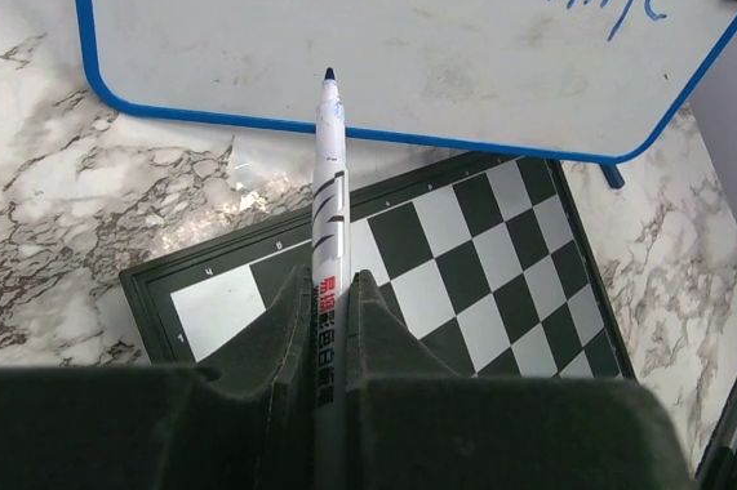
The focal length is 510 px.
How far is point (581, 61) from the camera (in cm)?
25.3
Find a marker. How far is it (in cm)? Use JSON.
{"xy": [331, 190], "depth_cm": 13.4}
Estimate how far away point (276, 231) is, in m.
0.235
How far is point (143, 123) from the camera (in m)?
0.230
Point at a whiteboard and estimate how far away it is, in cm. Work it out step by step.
Position in the image: (533, 29)
Edges: (80, 32), (732, 32)
Apparent span = 732 - 80 = 652 px
Actual span ≈ 30.5 cm
Depth = focal length × actual span / apparent span = 510 × 30.5 / 652 = 23.9 cm
